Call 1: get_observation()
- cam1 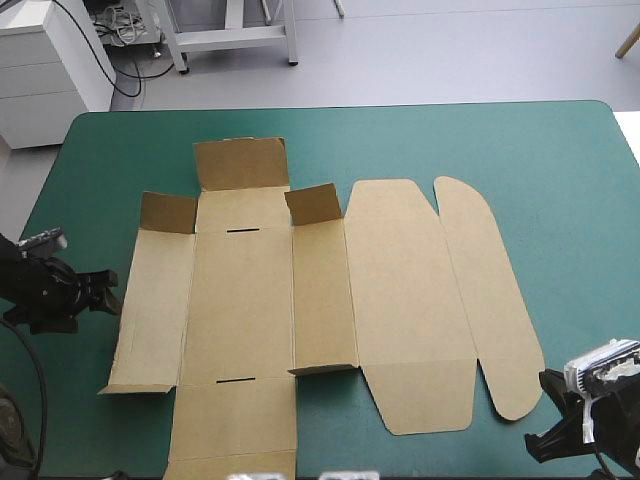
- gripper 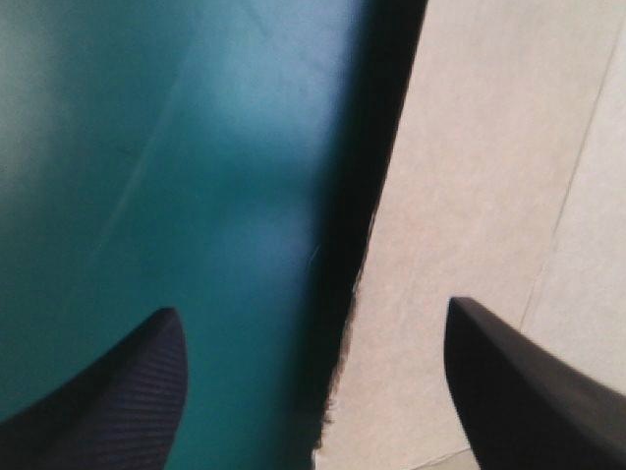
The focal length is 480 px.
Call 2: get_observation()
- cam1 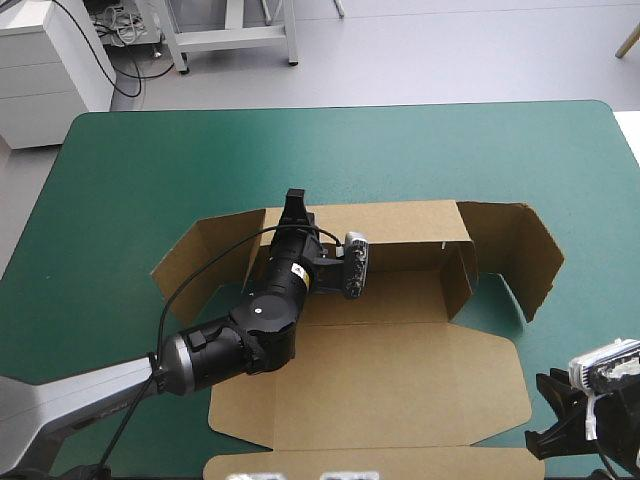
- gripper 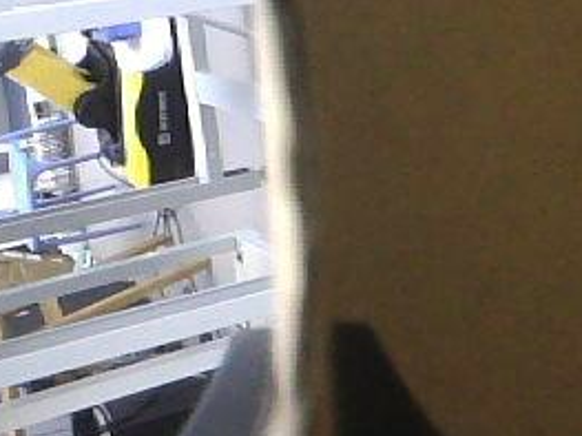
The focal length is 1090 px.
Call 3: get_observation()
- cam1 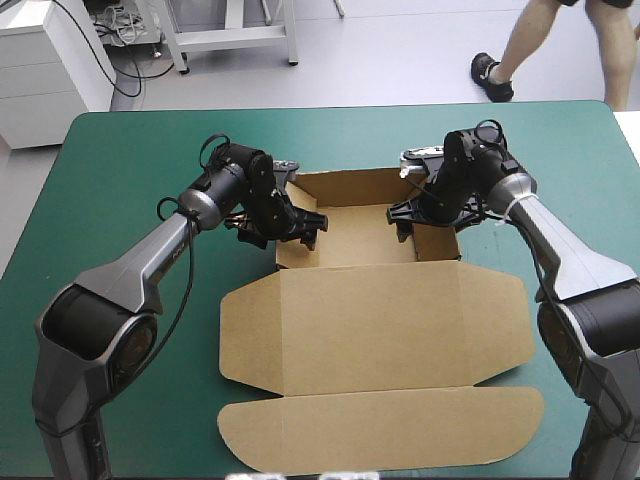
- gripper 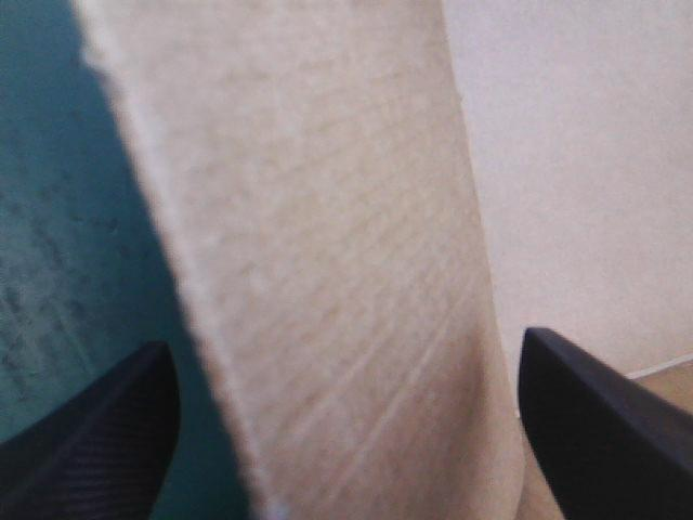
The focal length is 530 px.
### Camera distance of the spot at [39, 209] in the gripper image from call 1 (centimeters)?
16cm

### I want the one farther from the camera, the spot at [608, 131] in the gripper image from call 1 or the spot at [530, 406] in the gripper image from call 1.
The spot at [608, 131] in the gripper image from call 1

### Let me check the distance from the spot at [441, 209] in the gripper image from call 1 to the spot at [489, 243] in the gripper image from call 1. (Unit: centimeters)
3cm

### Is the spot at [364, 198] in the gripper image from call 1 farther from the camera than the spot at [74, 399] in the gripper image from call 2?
No

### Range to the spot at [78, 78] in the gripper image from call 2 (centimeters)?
315cm

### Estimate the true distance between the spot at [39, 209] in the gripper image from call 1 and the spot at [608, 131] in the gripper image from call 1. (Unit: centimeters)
22cm

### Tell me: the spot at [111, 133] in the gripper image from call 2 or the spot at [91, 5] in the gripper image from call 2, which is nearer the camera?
The spot at [91, 5] in the gripper image from call 2

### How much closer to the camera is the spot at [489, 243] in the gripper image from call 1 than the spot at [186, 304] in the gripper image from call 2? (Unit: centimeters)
170cm

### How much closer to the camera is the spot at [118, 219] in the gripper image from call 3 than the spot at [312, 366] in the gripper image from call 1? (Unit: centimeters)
5cm

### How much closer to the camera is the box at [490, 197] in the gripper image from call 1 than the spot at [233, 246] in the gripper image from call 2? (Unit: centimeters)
267cm

